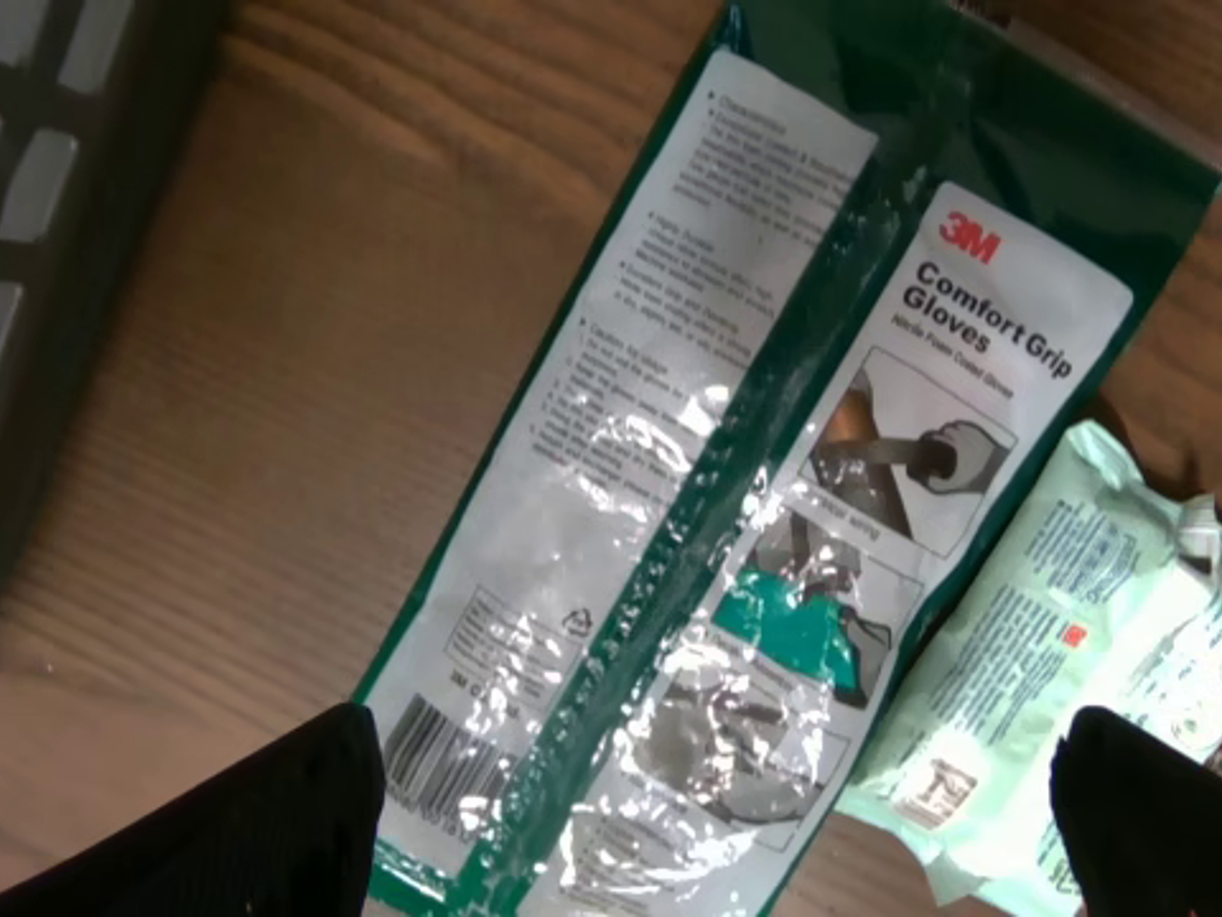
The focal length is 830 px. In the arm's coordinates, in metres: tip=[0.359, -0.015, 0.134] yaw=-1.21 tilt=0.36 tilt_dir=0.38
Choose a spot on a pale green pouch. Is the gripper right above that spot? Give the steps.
Pale green pouch: pixel (1121, 615)
Going straight down, the gripper lands at: (712, 538)
Offset right in the picture: about 0.107 m
Offset up in the picture: about -0.018 m
Picture right, in the arm's axes = (cos(yaw), sin(yaw)) = (cos(-1.21), sin(-1.21)) = (0.353, -0.936)
Picture up, in the arm's axes = (-sin(yaw), cos(yaw)) = (0.936, 0.353)
Move = offset right * picture right + offset up * picture up = 0.107 * (0.353, -0.936) + (-0.018) * (0.936, 0.353) = (0.021, -0.107) m
New position = tip + move = (0.359, -0.015) + (0.021, -0.107) = (0.380, -0.122) m
Distance to move = sqrt(0.021^2 + (-0.107)^2) = 0.109 m
Lined up (within 0.02 m)? 0.109 >= 0.02, so no
